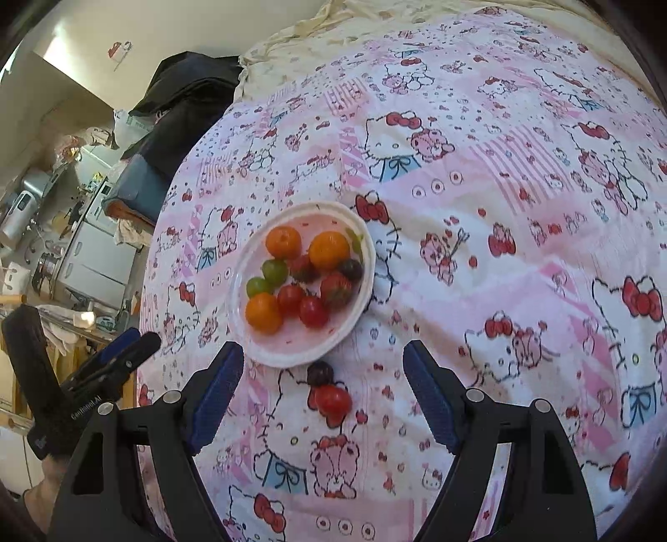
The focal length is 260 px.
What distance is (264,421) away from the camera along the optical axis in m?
0.239

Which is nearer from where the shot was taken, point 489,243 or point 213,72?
point 489,243

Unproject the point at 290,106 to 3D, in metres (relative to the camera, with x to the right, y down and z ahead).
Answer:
(-0.072, -0.380, 0.480)

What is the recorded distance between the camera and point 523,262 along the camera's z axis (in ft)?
0.558

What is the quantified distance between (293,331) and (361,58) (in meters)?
0.634

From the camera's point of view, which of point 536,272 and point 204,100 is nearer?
point 536,272

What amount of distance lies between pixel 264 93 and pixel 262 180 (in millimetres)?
536

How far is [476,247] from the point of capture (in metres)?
0.196

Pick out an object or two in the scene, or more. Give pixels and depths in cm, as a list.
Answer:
- dark grape [319,372]: 22.5 cm
- white plate [267,355]: 25.8 cm
- loose cherry tomato [332,401]: 20.1 cm

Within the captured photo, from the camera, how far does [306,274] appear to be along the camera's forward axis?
0.279 m

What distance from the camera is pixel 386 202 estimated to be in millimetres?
251

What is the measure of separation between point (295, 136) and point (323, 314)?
13.64 inches

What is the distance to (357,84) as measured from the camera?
38.4cm

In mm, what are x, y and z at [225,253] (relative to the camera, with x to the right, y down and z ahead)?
(-148, -35, 368)

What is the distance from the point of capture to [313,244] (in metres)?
0.267

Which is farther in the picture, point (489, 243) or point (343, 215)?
point (343, 215)

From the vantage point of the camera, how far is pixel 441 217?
0.220m

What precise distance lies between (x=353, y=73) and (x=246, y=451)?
65.5 centimetres
